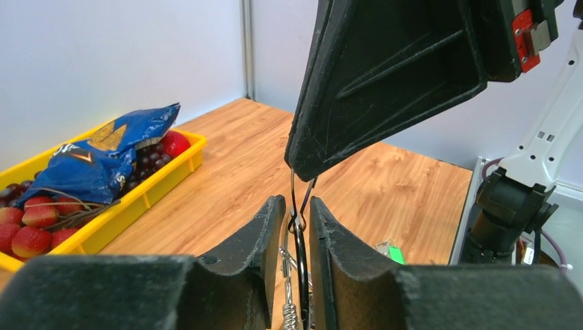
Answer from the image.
### Is the yellow tray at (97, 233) to the gripper's left or to its right?
Left.

### How much farther forward along the gripper's pointing direction is the yellow tray than the fingertips, in inches?
4.6 inches.

